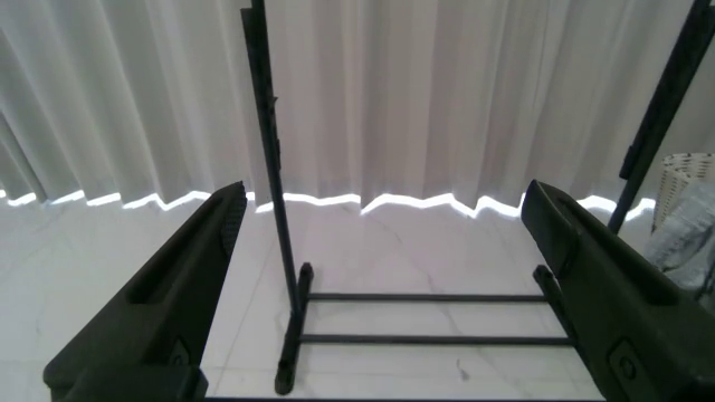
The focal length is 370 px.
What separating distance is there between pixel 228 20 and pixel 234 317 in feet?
3.034

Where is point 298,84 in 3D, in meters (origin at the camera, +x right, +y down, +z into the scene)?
(-0.205, -0.419, 1.278)

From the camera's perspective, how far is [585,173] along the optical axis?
1.415 m

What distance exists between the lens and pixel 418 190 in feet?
4.834

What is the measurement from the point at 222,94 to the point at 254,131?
0.544 ft

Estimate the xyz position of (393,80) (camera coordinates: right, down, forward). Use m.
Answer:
(0.128, -0.424, 1.260)

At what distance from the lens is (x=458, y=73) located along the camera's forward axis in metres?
1.236

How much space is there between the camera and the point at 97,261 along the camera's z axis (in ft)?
3.898

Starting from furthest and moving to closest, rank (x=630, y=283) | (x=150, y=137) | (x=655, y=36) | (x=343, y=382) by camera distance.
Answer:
(x=150, y=137) → (x=655, y=36) → (x=343, y=382) → (x=630, y=283)

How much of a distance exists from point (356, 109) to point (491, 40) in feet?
1.617

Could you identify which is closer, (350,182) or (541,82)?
(541,82)

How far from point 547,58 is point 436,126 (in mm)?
415

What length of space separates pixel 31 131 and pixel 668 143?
2.360 metres

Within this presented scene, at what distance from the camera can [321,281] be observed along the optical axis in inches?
44.02

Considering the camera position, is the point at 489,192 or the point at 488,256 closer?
the point at 488,256

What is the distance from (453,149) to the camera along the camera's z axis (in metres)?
1.385

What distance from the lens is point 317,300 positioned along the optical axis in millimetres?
1041

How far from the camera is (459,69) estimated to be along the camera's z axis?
4.031 ft

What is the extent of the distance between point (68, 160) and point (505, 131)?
66.25 inches

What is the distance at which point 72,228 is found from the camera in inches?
52.41

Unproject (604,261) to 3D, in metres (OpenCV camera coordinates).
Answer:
(0.101, 0.024, 0.147)

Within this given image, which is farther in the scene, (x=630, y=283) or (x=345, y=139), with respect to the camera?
(x=345, y=139)

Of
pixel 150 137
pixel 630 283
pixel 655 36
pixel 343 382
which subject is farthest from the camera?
pixel 150 137
